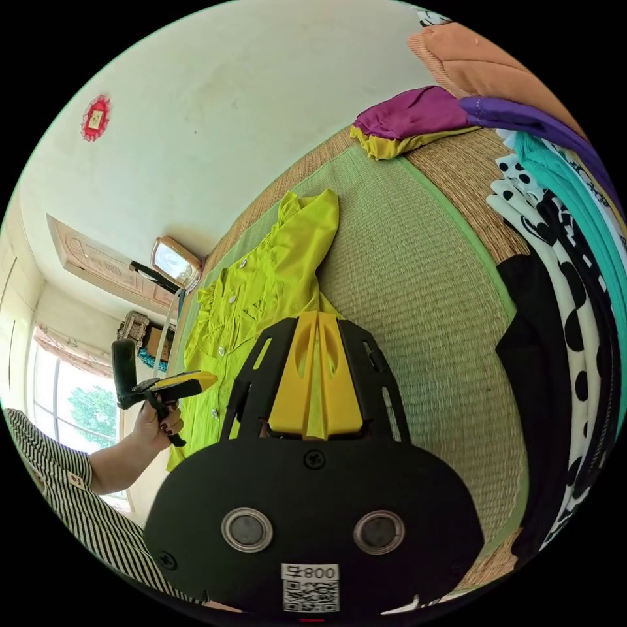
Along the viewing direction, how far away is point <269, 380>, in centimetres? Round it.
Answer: 7 cm.
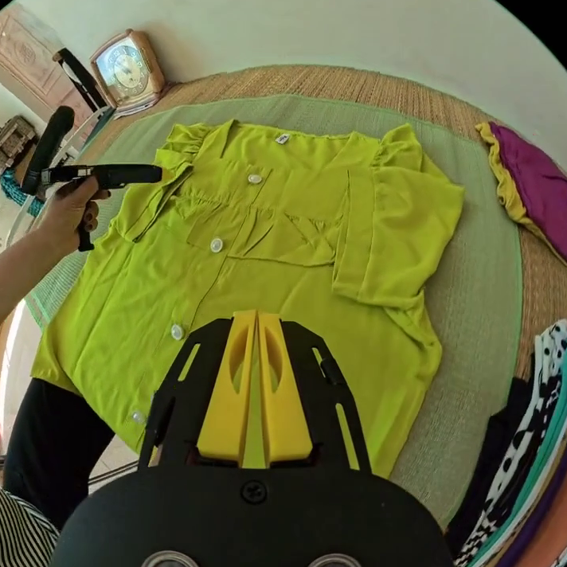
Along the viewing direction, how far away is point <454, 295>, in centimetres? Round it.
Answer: 21 cm.
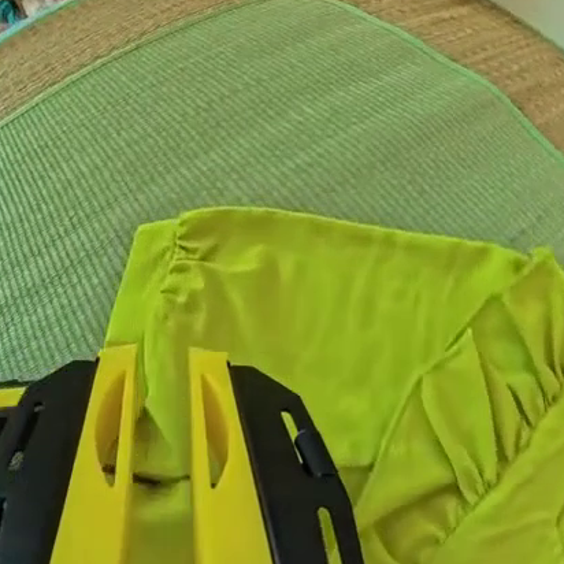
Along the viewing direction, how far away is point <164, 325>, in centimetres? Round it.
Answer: 21 cm.
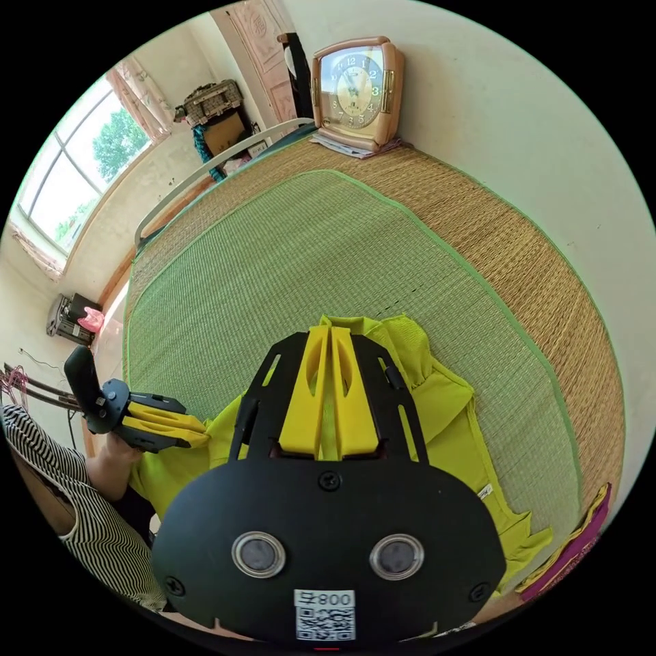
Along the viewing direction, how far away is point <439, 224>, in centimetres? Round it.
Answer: 23 cm.
